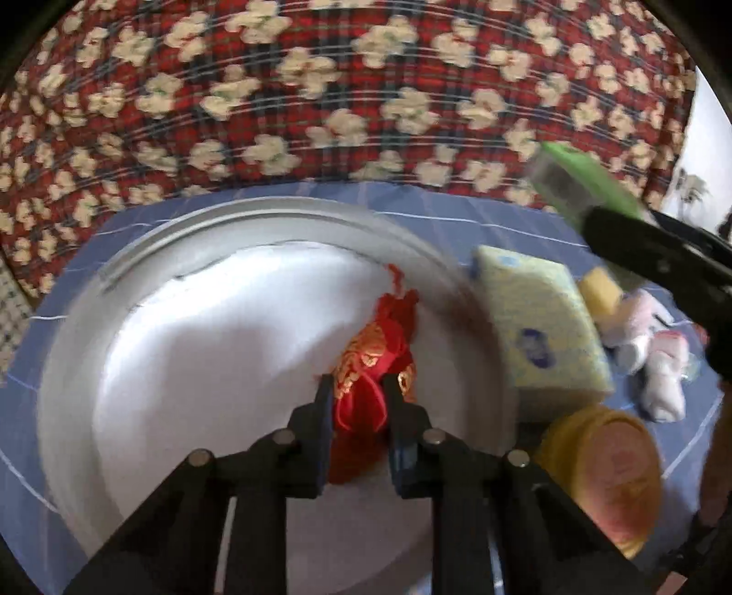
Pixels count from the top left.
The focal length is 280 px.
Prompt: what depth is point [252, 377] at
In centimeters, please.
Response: About 16.6 cm.

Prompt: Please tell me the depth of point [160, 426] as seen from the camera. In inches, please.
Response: About 5.3 in.

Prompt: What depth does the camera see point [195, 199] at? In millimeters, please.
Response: About 354 mm.

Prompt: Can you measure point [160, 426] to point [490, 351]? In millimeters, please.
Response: About 197 mm.

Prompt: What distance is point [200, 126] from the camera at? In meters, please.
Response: About 0.274 m.

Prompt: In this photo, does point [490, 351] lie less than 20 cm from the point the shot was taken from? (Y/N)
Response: Y.

